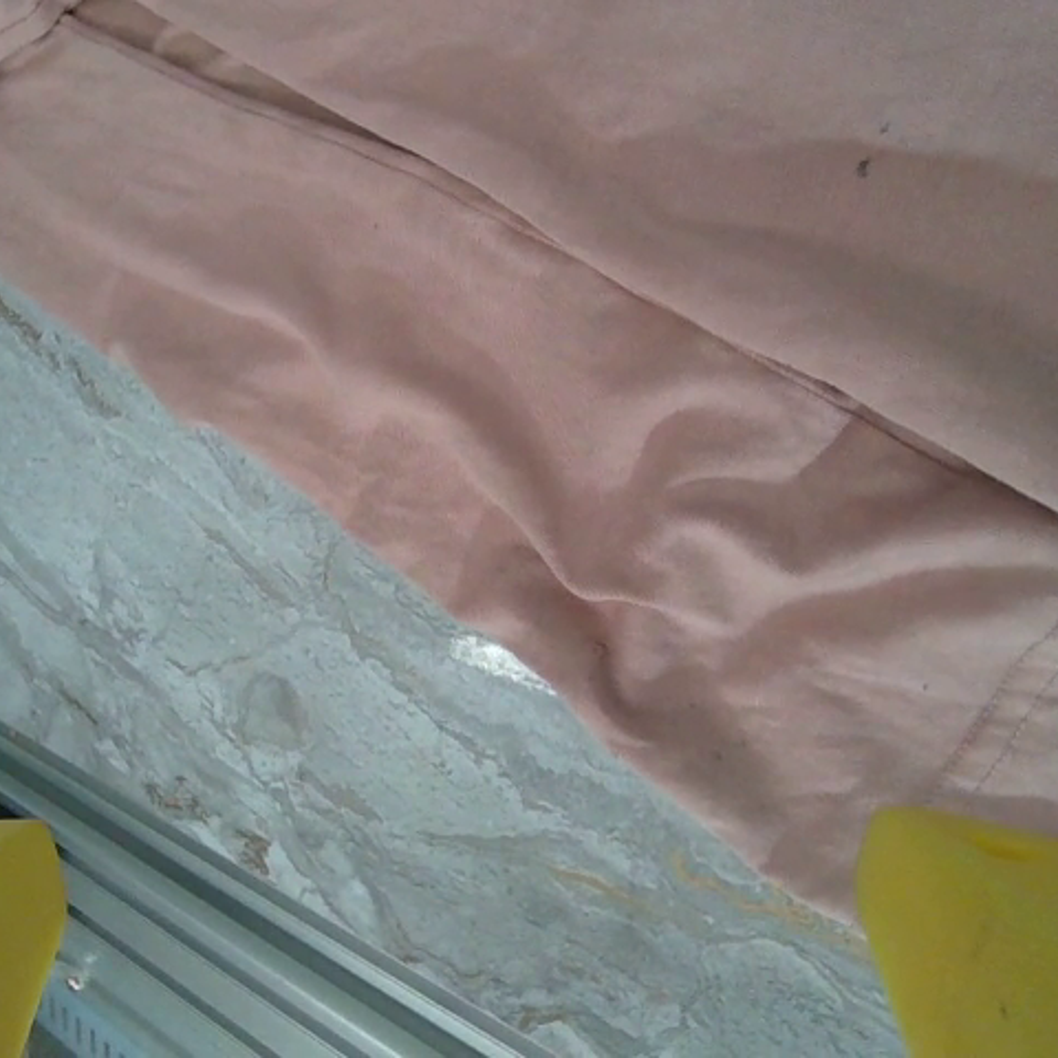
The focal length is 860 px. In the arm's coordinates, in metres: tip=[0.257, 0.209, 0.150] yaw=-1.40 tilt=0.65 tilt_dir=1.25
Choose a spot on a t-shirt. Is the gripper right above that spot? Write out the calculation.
T-shirt: at (624, 331)
Spot straight below the gripper: (767, 602)
Error right in the picture ~ -0.034 m
Error up in the picture ~ 0.064 m
Picture right, in the arm's axes = (cos(yaw), sin(yaw)) = (cos(-1.40), sin(-1.40)) = (0.170, -0.985)
Picture up, in the arm's axes = (-sin(yaw), cos(yaw)) = (0.985, 0.170)
Move = error right * picture right + error up * picture up = -0.034 * (0.170, -0.985) + 0.064 * (0.985, 0.170) = (0.057, 0.044) m
Target = tip + move = (0.257, 0.209) + (0.057, 0.044) = (0.314, 0.253) m
Distance to move = sqrt(0.057**2 + 0.044**2) = 0.072 m
Lined up (within 0.02 m)? 0.072 >= 0.02, so no
